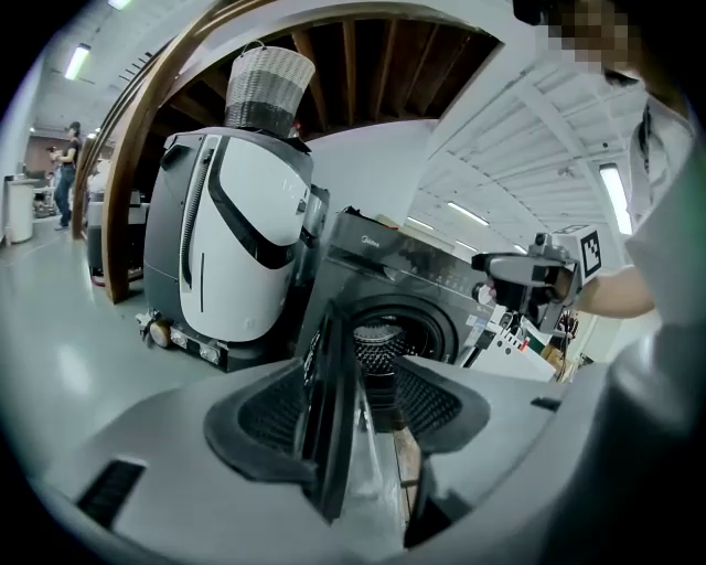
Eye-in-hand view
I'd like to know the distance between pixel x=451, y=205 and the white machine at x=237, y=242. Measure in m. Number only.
4.689
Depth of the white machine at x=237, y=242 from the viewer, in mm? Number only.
502
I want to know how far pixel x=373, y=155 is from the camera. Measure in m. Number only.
1.558
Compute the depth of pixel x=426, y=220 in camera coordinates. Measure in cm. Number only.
570.1
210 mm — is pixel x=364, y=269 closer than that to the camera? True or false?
False.
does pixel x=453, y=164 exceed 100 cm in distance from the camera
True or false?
True.
